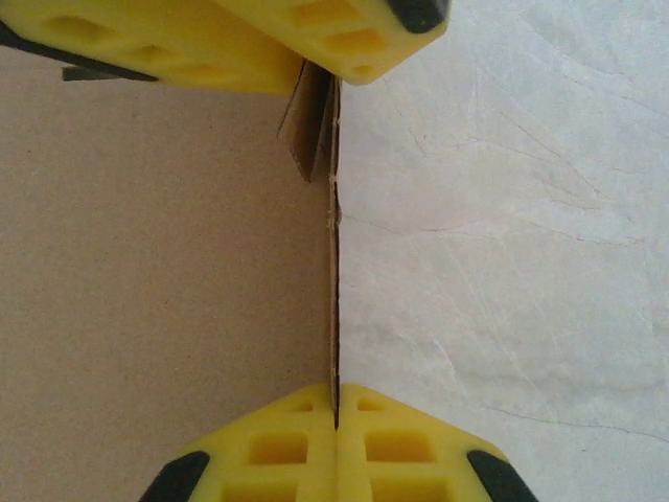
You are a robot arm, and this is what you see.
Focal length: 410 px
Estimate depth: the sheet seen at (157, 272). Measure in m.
0.134 m
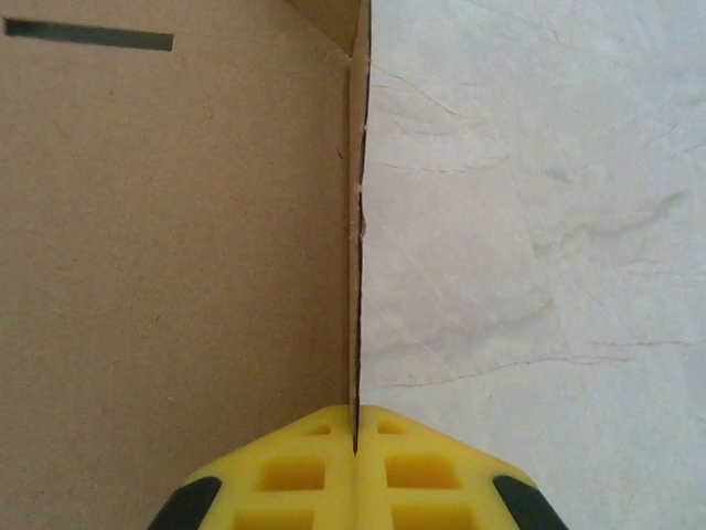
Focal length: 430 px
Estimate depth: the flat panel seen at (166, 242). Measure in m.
0.114 m
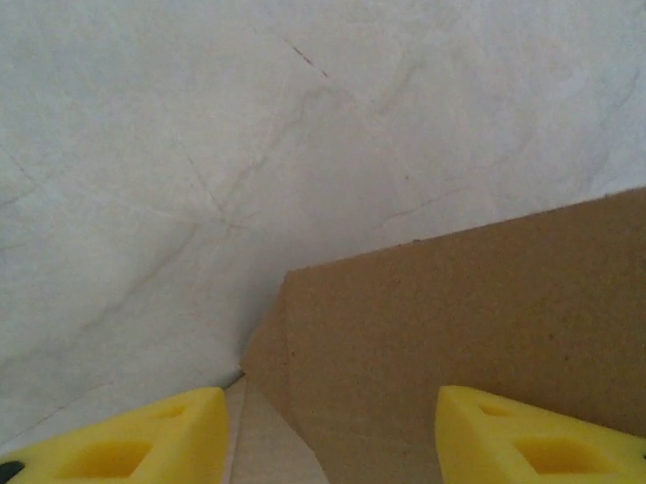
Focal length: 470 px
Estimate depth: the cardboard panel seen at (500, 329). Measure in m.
0.085 m
